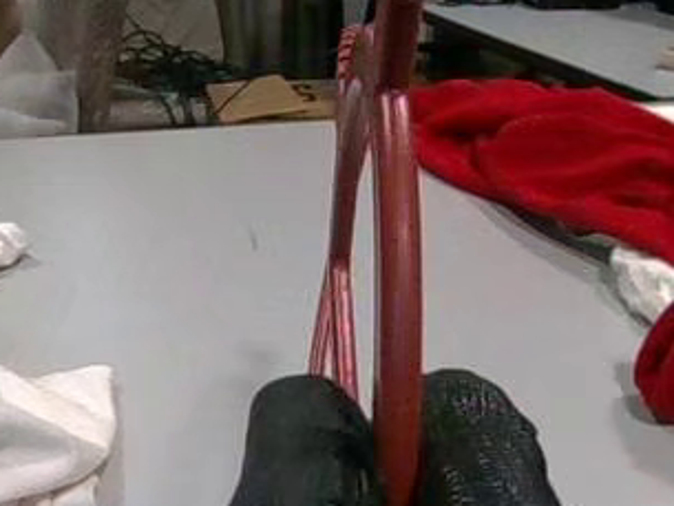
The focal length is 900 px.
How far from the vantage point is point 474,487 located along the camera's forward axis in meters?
0.071

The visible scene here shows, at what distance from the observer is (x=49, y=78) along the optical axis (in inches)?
51.17

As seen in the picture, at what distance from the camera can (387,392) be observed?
0.078 m

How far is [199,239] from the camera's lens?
20.83 inches

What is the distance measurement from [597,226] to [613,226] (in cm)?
1.1

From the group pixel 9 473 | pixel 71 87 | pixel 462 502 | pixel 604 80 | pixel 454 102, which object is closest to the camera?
pixel 462 502

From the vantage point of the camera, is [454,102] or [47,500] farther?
[454,102]

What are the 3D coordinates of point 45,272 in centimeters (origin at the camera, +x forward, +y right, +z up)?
(48.4, -16.0, -1.1)

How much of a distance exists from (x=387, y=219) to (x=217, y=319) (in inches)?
14.19

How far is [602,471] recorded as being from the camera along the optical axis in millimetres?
322

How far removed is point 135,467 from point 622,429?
0.614ft

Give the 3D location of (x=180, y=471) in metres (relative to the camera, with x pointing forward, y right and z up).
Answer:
(0.319, -0.057, -0.080)

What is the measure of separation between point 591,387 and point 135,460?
0.623ft

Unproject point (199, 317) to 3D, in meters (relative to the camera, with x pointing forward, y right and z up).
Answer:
(0.436, -0.067, -0.032)

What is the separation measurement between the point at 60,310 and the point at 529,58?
77.3 cm

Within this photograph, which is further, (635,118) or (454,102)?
(454,102)

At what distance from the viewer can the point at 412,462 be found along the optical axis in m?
0.077

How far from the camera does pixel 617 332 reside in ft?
1.390

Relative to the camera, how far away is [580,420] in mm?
352

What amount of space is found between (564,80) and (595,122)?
1.518ft

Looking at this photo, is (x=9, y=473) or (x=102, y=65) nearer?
(x=9, y=473)

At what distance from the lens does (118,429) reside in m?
0.343

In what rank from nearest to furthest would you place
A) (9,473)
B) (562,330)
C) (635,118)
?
(9,473) < (562,330) < (635,118)
